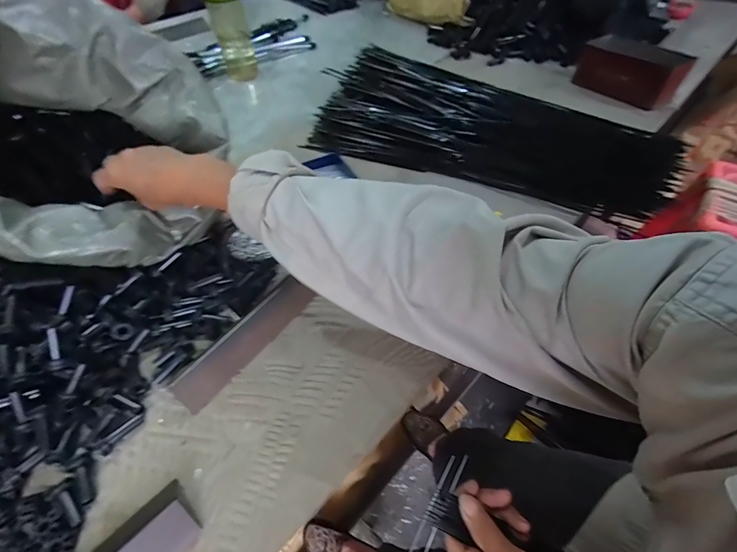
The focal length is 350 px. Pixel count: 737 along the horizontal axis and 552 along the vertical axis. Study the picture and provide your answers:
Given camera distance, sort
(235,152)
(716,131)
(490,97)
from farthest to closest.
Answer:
1. (716,131)
2. (235,152)
3. (490,97)

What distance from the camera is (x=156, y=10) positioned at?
129.3 centimetres

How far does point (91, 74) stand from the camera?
42.7 centimetres

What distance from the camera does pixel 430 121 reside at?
1.891 ft

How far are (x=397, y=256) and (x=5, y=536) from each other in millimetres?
358

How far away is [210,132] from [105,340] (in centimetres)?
26.7

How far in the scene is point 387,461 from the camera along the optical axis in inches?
34.95

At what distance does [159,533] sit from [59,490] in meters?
0.098

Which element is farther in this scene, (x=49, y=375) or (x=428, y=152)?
(x=428, y=152)

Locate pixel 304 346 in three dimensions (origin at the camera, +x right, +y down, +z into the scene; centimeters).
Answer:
(-6.7, 7.3, 36.7)

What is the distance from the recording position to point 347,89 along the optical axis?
656mm

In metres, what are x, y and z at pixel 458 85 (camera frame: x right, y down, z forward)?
(0.149, -0.314, 0.581)

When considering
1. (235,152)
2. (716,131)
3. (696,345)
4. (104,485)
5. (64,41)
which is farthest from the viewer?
(716,131)

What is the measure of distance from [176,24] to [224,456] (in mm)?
1222

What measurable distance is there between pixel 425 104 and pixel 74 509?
2.137 ft

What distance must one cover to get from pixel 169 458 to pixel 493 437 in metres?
0.435

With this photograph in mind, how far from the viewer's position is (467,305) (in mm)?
247

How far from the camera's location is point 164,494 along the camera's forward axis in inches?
11.20

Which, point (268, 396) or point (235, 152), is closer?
point (268, 396)

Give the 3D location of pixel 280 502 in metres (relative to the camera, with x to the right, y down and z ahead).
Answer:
(-0.070, 0.181, 0.280)

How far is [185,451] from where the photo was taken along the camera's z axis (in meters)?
0.306

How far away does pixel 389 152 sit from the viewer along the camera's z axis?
57.6 centimetres
